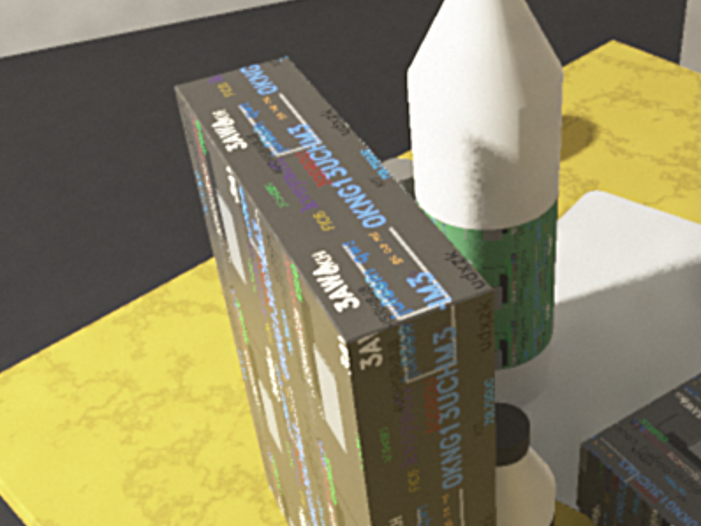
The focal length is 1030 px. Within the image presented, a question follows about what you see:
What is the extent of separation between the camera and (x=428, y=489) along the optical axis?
1.317 feet

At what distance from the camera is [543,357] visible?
0.682m

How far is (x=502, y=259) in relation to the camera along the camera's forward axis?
61.1cm

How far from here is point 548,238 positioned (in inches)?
24.50

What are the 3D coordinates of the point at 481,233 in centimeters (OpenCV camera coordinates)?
(7.7, -1.8, 60.0)

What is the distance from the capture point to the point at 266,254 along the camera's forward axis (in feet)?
1.363

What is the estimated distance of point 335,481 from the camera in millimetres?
438

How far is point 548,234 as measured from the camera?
0.621 metres

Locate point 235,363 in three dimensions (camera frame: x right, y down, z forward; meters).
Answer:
(-0.083, 0.073, 0.759)

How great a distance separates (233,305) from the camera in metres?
0.546

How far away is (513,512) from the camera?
0.488 metres
